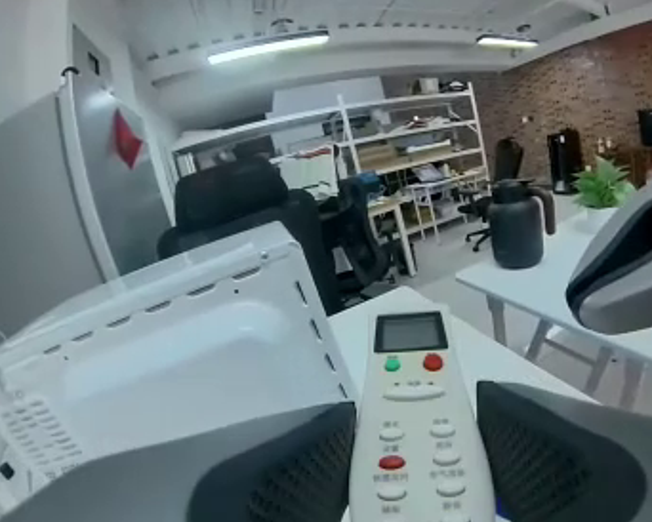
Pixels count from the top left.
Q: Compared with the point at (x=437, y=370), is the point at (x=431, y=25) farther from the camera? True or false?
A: true
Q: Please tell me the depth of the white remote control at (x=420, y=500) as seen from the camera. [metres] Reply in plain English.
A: Depth: 0.07 metres.
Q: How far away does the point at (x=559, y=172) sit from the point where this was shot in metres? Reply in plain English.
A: It's 3.59 metres away.
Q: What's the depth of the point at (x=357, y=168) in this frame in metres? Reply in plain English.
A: The point at (x=357, y=168) sits about 3.33 metres away.
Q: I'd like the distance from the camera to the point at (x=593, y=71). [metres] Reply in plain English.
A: Close to 2.56 metres.
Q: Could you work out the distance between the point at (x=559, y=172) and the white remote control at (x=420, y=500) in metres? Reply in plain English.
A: roughly 5.40 metres
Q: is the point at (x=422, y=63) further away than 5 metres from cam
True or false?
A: false
